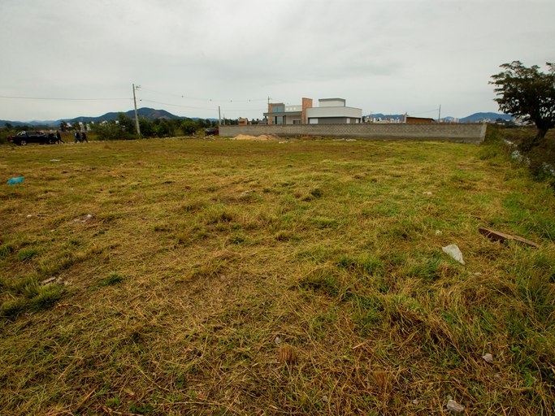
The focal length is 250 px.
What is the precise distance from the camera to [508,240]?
3151 millimetres

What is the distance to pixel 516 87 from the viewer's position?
778 inches

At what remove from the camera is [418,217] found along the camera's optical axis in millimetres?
3981

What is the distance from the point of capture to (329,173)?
771 centimetres

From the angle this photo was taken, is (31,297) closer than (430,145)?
Yes

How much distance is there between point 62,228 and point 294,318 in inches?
152

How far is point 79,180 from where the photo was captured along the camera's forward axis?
24.0 ft

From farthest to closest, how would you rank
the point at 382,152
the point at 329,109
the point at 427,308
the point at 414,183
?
the point at 329,109
the point at 382,152
the point at 414,183
the point at 427,308

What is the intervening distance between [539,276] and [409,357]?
66.9 inches

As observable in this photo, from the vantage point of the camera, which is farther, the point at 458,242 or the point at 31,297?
the point at 458,242

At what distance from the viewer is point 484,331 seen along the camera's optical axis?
5.97 feet

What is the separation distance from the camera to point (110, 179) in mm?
7457

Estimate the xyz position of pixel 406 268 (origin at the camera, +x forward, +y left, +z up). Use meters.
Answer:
(2.60, -1.35, -0.63)

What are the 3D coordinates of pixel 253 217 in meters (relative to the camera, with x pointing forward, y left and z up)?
(4.08, 0.37, -0.15)

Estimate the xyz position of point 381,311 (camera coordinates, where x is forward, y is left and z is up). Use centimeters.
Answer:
(206, -86, -85)

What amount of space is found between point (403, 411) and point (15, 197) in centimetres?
765

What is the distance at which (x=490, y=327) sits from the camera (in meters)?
1.83

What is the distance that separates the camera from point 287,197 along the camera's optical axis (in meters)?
5.13

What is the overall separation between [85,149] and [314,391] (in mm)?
21812

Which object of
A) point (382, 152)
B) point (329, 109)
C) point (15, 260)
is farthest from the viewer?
point (329, 109)

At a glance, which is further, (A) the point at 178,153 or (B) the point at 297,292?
(A) the point at 178,153

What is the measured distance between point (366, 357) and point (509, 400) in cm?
77

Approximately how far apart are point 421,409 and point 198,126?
204 ft
